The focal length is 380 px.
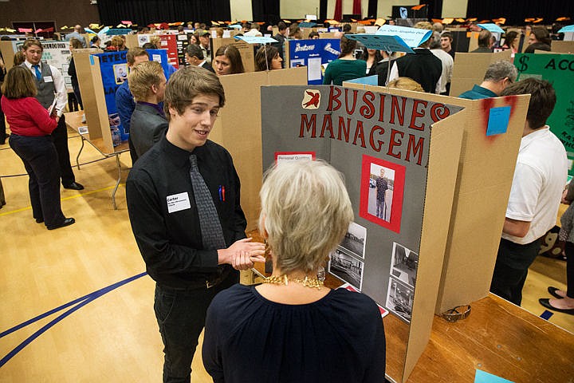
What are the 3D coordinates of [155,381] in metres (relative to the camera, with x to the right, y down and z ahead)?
(-0.77, 1.11, 2.22)

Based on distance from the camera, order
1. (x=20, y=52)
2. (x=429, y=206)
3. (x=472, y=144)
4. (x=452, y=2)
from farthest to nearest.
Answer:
1. (x=452, y=2)
2. (x=20, y=52)
3. (x=472, y=144)
4. (x=429, y=206)

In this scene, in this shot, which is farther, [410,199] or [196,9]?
[196,9]

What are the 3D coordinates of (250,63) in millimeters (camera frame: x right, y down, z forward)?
(-415, -1462, 4336)

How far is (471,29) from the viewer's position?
901cm

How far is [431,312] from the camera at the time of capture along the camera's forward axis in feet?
4.12

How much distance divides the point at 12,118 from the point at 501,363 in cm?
399

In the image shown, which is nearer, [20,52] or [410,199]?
[410,199]

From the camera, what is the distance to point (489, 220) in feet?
4.52

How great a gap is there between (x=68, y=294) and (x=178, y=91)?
2.41 metres

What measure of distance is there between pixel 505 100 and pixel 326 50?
15.6 feet

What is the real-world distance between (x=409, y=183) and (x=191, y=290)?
0.95 meters

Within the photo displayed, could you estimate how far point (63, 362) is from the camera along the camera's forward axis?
2361 mm

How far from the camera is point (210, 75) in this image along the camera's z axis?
4.48 feet

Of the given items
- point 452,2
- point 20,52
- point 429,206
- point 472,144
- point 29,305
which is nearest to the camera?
point 429,206

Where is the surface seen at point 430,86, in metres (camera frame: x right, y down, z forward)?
(1.62, -1.19, 4.29)

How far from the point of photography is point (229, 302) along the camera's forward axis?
0.83 metres

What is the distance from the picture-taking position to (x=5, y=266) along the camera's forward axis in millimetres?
3328

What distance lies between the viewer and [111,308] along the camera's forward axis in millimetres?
2803

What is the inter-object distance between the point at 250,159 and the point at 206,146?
48 centimetres

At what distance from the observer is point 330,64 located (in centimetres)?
434

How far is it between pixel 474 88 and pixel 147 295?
9.30 feet
